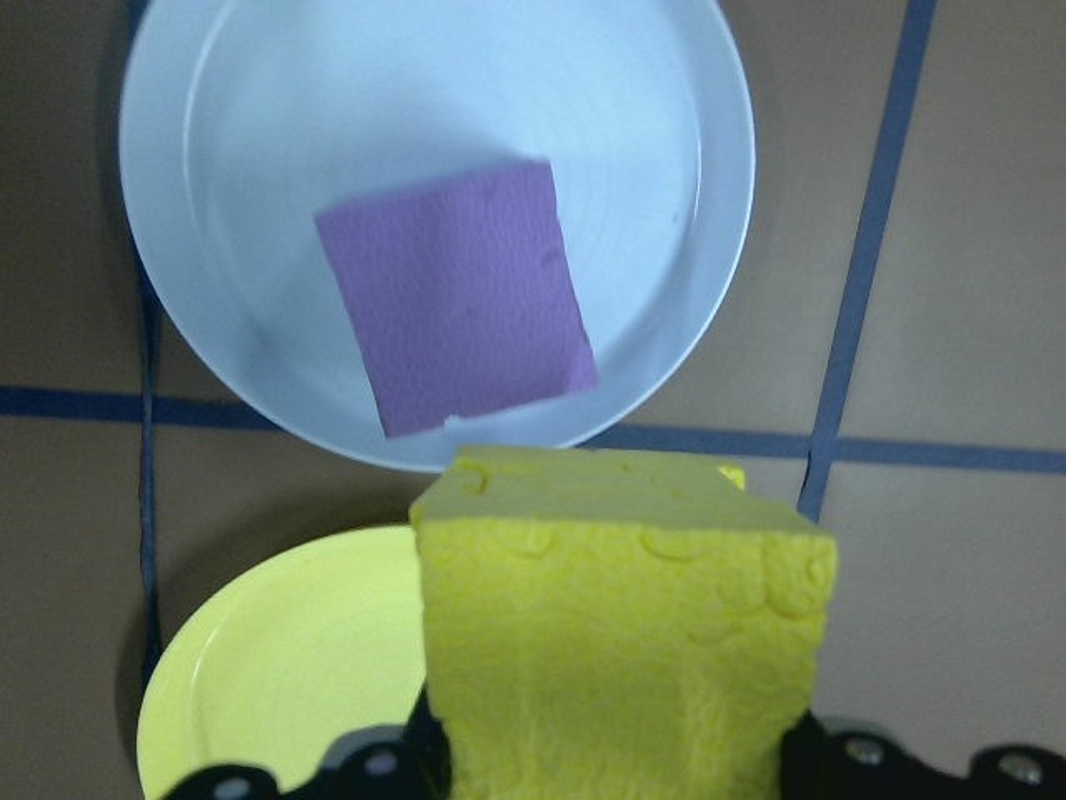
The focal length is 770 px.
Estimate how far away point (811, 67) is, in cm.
27.5
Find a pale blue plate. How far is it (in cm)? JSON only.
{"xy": [252, 100], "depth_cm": 25.5}
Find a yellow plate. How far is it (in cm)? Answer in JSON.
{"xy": [275, 692], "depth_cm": 30.8}
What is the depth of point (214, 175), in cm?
25.9
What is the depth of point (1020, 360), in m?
0.316
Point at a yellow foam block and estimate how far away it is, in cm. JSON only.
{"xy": [625, 625], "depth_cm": 11.7}
